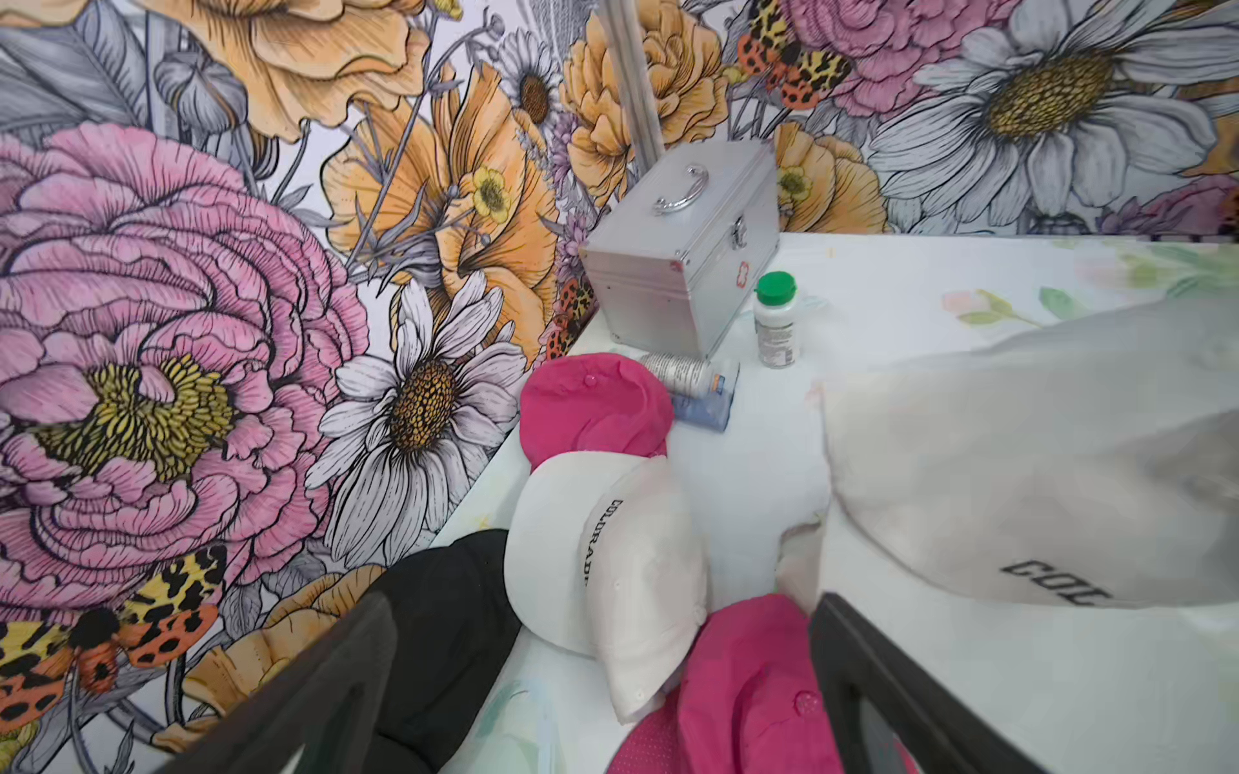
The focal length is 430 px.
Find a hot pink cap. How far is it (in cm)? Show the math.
Position in the image: (595, 404)
Endpoints: (522, 415), (670, 400)
Span in the image = √((670 − 522)² + (415 − 400)²) = 149 px
Real span ≈ 18.8 cm
Distance = focal length × real span / span in the image = 430 × 18.8 / 149 = 54.3 cm
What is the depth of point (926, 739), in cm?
6.8
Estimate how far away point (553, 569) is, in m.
0.411
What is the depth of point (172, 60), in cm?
30.2
